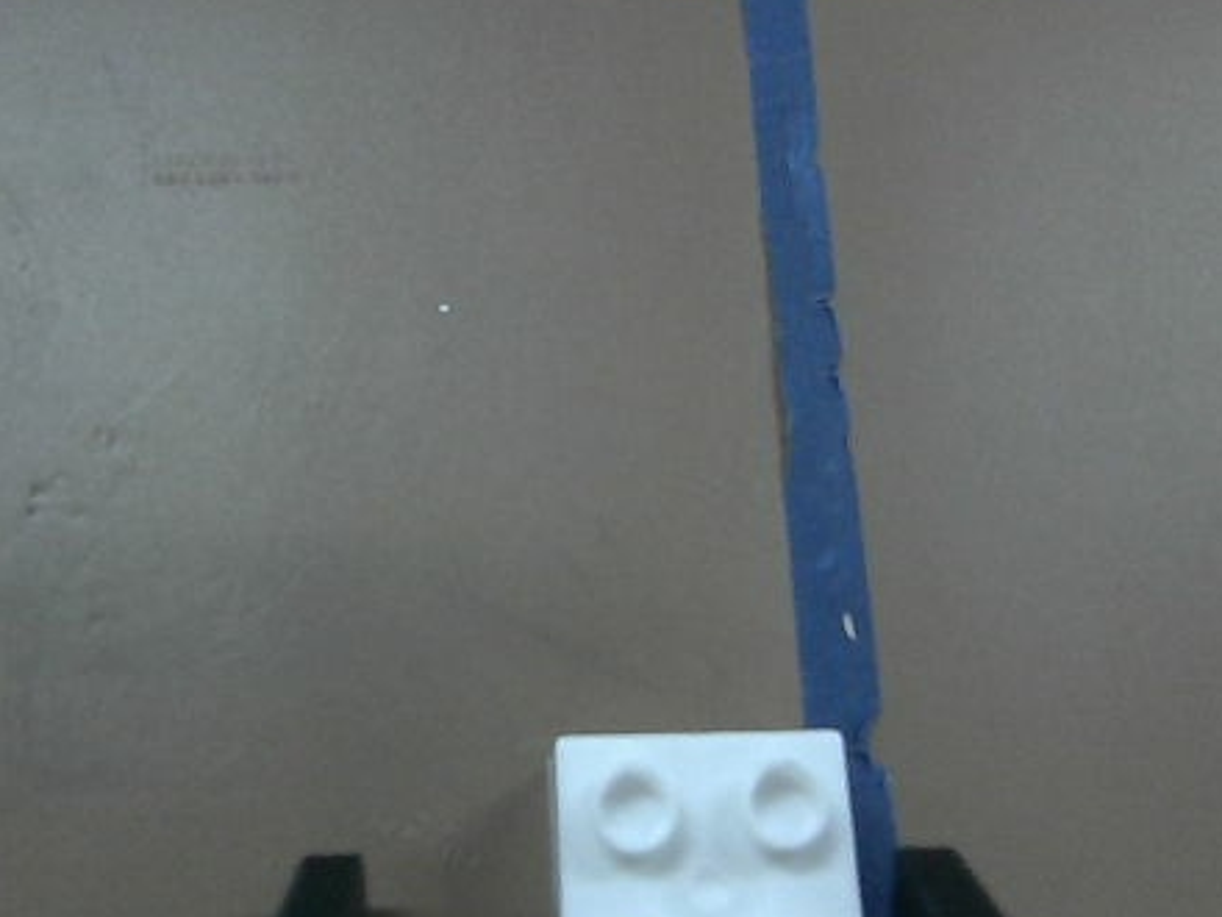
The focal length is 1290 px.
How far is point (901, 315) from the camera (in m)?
0.18
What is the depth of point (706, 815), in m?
0.14
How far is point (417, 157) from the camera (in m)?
0.19
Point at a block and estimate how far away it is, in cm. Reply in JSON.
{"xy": [709, 890], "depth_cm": 13.8}
